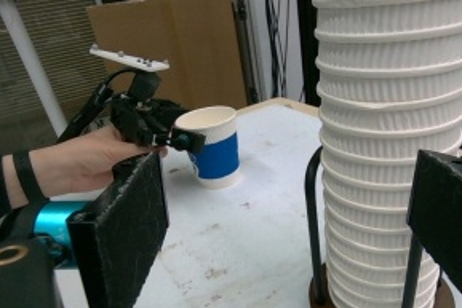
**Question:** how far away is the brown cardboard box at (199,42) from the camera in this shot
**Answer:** 184.5 cm.

